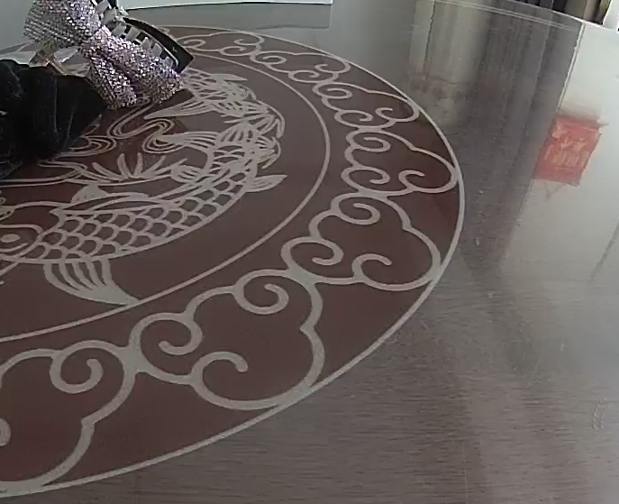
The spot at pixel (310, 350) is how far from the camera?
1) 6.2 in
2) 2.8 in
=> 1
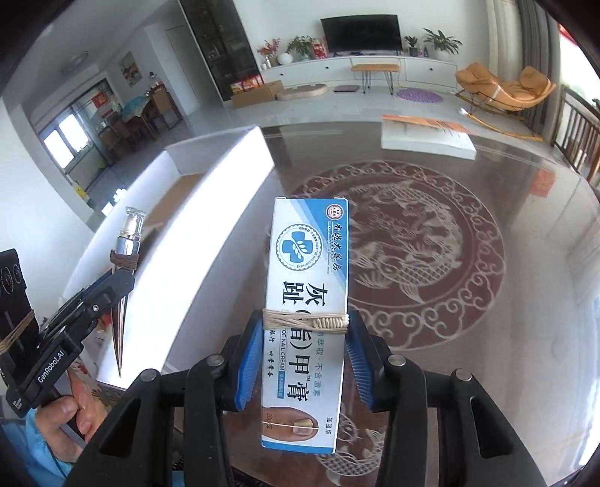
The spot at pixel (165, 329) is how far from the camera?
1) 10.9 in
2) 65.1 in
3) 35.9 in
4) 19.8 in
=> 1
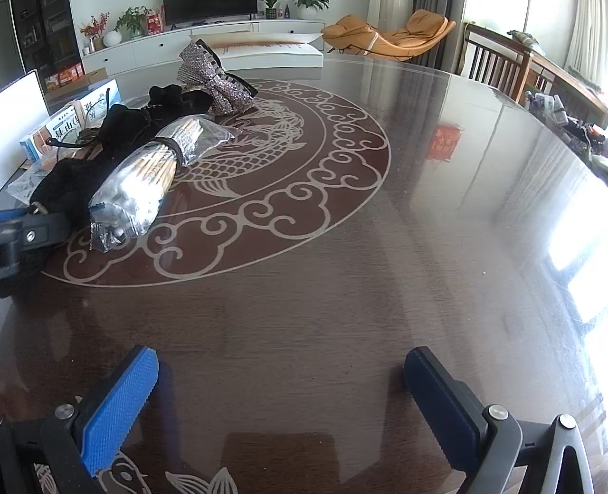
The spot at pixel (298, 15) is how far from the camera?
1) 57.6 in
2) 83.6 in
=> 2
